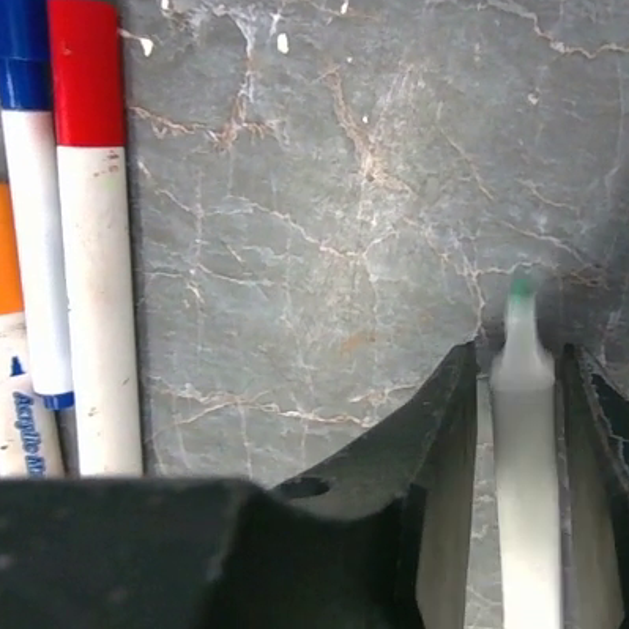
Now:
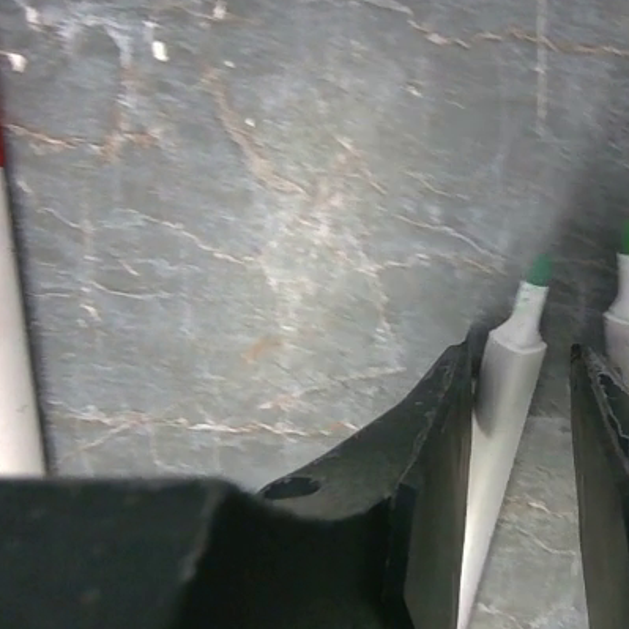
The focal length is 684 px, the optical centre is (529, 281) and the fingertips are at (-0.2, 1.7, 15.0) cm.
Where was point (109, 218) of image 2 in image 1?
[221, 204]
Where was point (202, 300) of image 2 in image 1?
[303, 291]
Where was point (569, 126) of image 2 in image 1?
out of view
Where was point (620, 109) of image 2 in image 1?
out of view
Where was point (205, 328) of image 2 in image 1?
[303, 318]
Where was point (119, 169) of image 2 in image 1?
[234, 157]
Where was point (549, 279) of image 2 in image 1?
out of view
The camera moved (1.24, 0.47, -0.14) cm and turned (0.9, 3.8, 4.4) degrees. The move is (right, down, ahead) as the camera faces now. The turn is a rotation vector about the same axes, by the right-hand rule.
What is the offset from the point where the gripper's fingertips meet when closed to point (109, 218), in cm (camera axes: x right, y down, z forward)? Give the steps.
Same point in image 1: (221, 204)
Lens distortion: small
Corrected for the turn = (221, 204) rotated by (-0.9, -3.8, -4.4) degrees = (160, 239)
Disparity in x = 160 - 109 = 51 px
Pixels from centre = 160 - 529 = -369 px
Depth = (focal length * move right - pixels from centre * move ahead) / disparity = (684 * 1.24 - (-369) * (-0.14)) / 51 = (848.16 - 51.66) / 51 = 796.5 / 51 = 15.6 cm
Right of the camera = (x - centre x) * depth / focal length = (109 - 529) * 15.6 / 684 = -9.6 cm
Down from the camera = (y - centre y) * depth / focal length = (218 - 281) * 15.6 / 684 = -1.4 cm
From the fingertips = (right, down, depth) - fingertips = (-9.6, -1.4, 15.6) - (-0.2, 1.7, 15.0) = (-9.4, -3.1, 0.6) cm
Is that point where the fingertips would close? no
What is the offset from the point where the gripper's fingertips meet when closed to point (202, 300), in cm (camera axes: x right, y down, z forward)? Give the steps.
Same point in image 1: (303, 291)
Lens distortion: small
Corrected for the turn = (303, 291) rotated by (-0.9, -3.8, -4.4) degrees = (253, 322)
Disparity in x = 253 - 202 = 51 px
Pixels from centre = 253 - 529 = -276 px
Depth = (focal length * move right - pixels from centre * move ahead) / disparity = (684 * 1.24 - (-276) * (-0.14)) / 51 = (848.16 - 38.64) / 51 = 809.52 / 51 = 15.9 cm
Right of the camera = (x - centre x) * depth / focal length = (202 - 529) * 15.9 / 684 = -7.6 cm
Down from the camera = (y - centre y) * depth / focal length = (300 - 281) * 15.9 / 684 = 0.4 cm
From the fingertips = (right, down, depth) - fingertips = (-7.6, 0.4, 15.9) - (-0.2, 1.7, 15.0) = (-7.4, -1.3, 0.9) cm
Is that point where the fingertips would close? no
